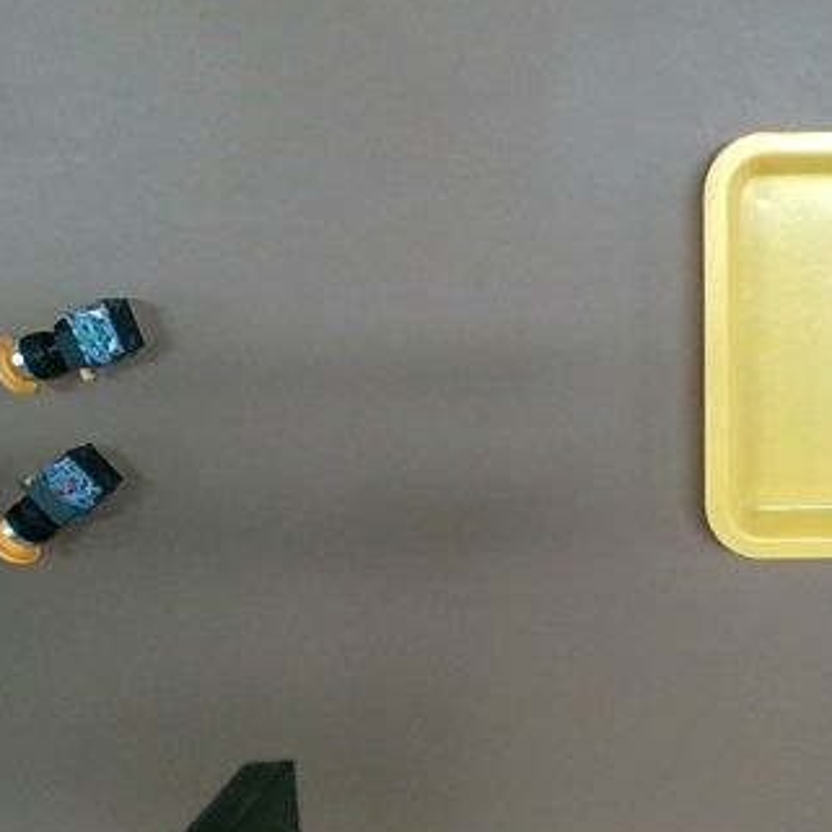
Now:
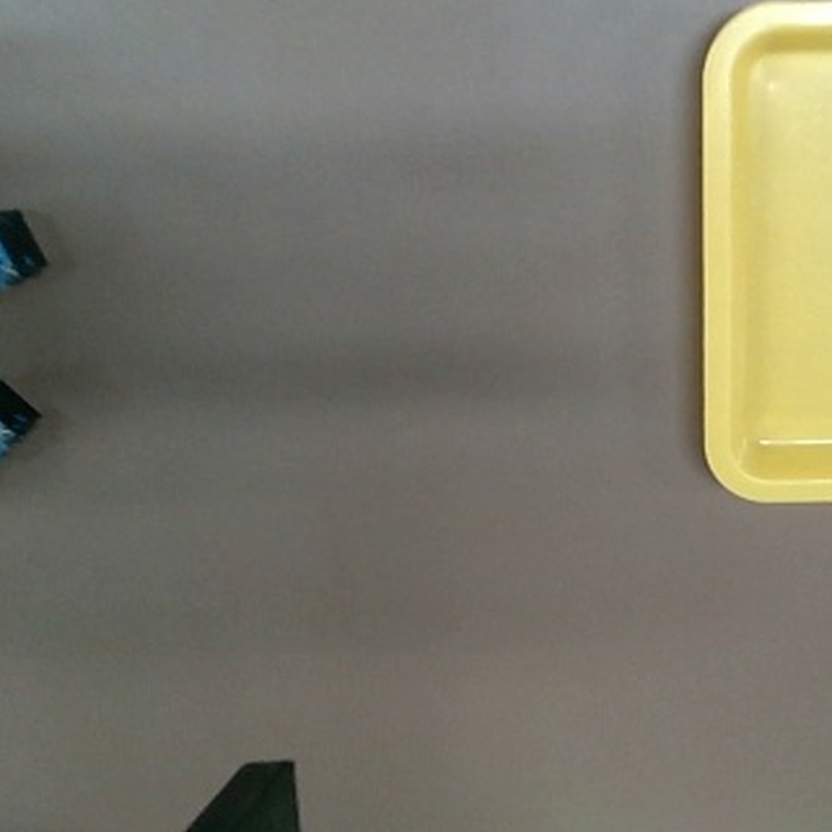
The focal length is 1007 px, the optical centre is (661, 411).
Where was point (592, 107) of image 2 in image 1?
[612, 218]
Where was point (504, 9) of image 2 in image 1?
[542, 139]
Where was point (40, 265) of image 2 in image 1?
[139, 345]
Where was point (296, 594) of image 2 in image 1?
[335, 648]
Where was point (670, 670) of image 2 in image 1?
[673, 724]
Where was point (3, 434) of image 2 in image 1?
[93, 490]
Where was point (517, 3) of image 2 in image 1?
[553, 136]
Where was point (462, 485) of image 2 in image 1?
[491, 546]
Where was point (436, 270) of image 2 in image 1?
[477, 354]
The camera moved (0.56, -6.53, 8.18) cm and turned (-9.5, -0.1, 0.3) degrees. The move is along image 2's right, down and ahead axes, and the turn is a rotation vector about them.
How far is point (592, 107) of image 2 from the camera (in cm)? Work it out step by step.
Match in image 1: (612, 218)
Lens distortion: small
With the camera's turn undone = (612, 218) rotated by (9.5, 0.1, -0.3) degrees = (610, 38)
Shift in y = 38 - 107 = -69 px
Pixels from centre = 38 - 411 = -373 px
Depth = (focal length * move down - pixels from centre * move ahead) / shift = (1007 * (-6.53) - (-373) * 8.18) / (-69) = (-6575.71 - (-3051.14)) / (-69) = -3524.57 / (-69) = 51.1 cm
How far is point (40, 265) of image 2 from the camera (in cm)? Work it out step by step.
Match in image 1: (139, 345)
Lens distortion: small
With the camera's turn undone = (139, 345) rotated by (9.5, 0.1, -0.3) degrees = (127, 177)
Shift in y = 177 - 265 = -88 px
Pixels from centre = 177 - 411 = -234 px
Depth = (focal length * move down - pixels from centre * move ahead) / shift = (1007 * (-6.53) - (-234) * 8.18) / (-88) = (-6575.71 - (-1914.12)) / (-88) = -4661.59 / (-88) = 53.0 cm
